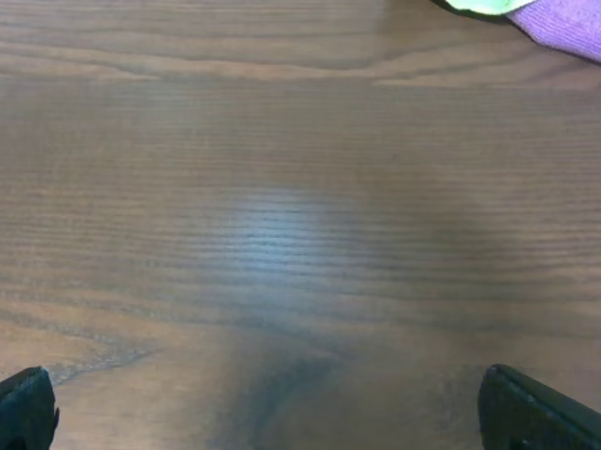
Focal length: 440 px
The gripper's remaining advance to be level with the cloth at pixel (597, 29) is 24 cm.
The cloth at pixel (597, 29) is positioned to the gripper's right.
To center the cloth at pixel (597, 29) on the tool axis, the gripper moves 21 cm to the right and 8 cm up.
